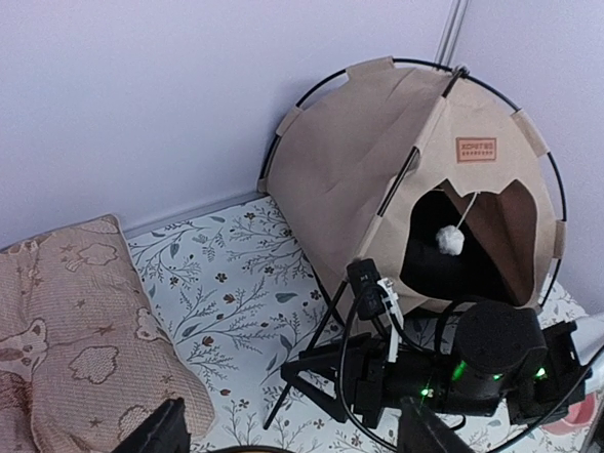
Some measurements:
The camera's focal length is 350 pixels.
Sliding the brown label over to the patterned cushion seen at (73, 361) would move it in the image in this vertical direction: down.
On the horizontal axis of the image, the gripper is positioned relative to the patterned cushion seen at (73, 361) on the right.
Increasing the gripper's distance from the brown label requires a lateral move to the left.
